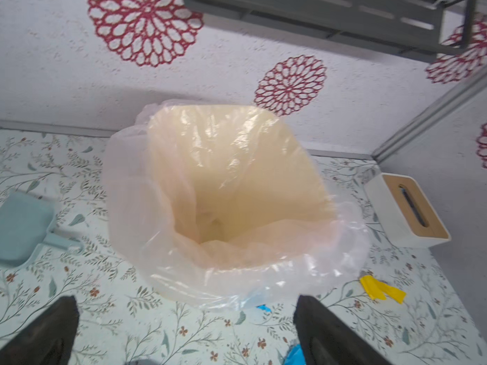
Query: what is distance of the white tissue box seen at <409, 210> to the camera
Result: The white tissue box seen at <409, 210> sits about 72.9 centimeters away.
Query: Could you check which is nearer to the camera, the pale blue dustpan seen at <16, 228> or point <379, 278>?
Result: That would be the pale blue dustpan seen at <16, 228>.
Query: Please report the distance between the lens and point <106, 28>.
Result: Around 38.0 centimeters.
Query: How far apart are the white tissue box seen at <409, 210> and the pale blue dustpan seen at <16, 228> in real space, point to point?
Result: Around 90.4 centimeters, point to point.
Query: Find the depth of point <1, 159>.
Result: Estimated at 38.9 centimeters.
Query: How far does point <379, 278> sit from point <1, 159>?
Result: Around 88.7 centimeters.
